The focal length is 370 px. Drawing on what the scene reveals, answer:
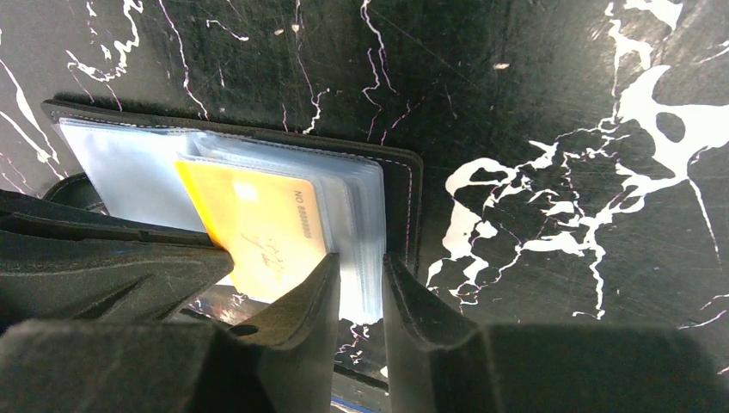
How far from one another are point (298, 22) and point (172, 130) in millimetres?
70

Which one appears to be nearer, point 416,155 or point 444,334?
point 444,334

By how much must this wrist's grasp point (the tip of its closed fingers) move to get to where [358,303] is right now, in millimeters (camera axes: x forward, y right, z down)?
(19, 5, 24)

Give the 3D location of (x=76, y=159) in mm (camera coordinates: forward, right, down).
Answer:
(182, -142, -25)

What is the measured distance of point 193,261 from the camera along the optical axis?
151mm

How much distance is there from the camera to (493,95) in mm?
97

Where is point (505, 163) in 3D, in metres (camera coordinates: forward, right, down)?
(0.110, 0.041, -0.014)

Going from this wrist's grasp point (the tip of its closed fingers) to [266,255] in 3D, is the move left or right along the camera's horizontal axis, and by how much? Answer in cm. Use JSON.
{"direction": "left", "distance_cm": 3.5}

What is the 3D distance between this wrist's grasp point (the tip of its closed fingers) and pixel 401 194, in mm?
37

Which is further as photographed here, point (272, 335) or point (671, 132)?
point (671, 132)

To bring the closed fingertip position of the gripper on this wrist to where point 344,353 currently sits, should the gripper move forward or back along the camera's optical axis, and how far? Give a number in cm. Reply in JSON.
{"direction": "forward", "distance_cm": 10.6}

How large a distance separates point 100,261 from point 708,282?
19.8 cm

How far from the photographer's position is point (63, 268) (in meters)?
0.112

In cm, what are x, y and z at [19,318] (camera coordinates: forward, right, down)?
(11.6, -10.9, 3.4)

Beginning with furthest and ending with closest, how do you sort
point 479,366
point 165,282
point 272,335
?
point 165,282, point 272,335, point 479,366

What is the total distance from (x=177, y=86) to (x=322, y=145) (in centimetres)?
5.5

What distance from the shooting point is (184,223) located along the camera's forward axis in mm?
174

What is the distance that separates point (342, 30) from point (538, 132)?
0.059 m

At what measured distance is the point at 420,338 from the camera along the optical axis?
0.224 feet

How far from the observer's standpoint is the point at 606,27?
7.9 centimetres

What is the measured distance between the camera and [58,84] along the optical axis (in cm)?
14.5

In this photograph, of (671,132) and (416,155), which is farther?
(416,155)

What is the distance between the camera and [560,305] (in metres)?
0.149

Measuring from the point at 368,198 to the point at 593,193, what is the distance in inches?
2.66

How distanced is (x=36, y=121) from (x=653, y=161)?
23.8 centimetres

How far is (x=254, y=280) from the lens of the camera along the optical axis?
0.180 metres

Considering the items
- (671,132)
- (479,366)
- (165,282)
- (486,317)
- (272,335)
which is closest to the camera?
(479,366)
